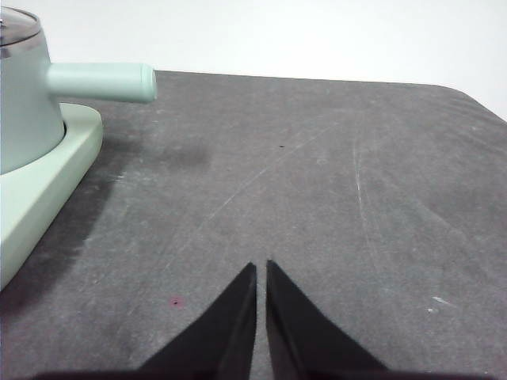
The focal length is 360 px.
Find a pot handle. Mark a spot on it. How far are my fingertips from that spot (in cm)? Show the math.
Where the fingertips would meet: at (262, 274), depth ≈ 12.3 cm
Pot handle: at (103, 81), depth ≈ 27.9 cm
Forward = object depth - fingertip depth = 27.9 - 12.3 = 15.6 cm
Right of the fingertips ≈ -12.3 cm
Down from the fingertips ≈ -11.3 cm
Total distance = √(forward² + right² + down²) = √(15.6² + (-12.3)² + (-11.3)²) = 22.9 cm
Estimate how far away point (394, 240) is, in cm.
31.9
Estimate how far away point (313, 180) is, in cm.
39.1
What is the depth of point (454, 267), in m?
0.30
